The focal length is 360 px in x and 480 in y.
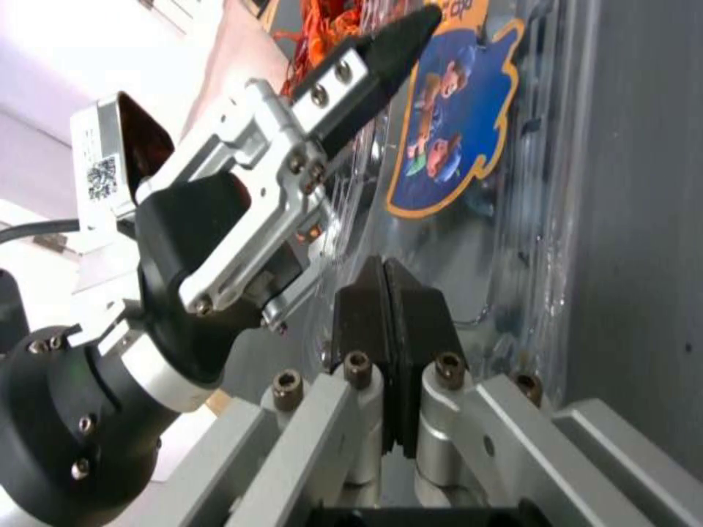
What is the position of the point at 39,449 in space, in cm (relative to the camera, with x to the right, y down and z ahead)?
(-10.7, 4.6, 12.1)

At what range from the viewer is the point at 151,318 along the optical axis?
0.128 m

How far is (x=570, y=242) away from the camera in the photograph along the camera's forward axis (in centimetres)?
12.1

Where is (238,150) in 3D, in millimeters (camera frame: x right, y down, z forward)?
(-39, -29, 118)

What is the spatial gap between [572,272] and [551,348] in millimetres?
20

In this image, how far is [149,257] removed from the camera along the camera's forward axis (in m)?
0.114

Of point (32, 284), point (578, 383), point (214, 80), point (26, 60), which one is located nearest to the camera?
point (578, 383)

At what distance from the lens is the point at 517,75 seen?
152mm

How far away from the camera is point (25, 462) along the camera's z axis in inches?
4.70

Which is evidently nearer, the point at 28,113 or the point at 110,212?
the point at 110,212

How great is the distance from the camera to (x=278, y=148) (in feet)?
0.350

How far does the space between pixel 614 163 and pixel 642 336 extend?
0.044m

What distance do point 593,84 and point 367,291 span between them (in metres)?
0.101

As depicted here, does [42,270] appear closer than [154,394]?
No

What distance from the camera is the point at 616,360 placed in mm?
104

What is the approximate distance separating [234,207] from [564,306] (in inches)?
4.53

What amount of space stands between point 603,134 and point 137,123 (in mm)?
182

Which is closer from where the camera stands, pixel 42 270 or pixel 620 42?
pixel 620 42

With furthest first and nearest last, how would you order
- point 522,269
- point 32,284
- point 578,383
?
point 32,284 > point 522,269 > point 578,383

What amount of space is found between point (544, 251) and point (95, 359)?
0.536 ft

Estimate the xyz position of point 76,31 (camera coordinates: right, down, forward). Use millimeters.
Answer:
(-572, -368, 725)

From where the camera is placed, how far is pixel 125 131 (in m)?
0.144

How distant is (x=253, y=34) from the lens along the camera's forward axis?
297 millimetres
